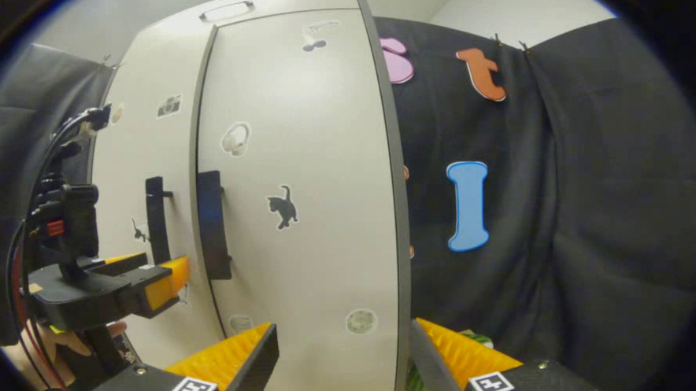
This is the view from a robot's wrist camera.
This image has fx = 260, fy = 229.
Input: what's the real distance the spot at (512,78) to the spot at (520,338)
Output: 1.176 m
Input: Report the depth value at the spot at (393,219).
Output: 0.302 m
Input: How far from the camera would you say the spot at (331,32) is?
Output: 0.313 m
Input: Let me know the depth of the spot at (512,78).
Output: 0.694 m
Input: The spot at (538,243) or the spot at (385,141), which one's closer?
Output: the spot at (385,141)
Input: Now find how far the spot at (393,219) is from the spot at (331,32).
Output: 0.333 m
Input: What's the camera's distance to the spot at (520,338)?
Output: 0.697 m
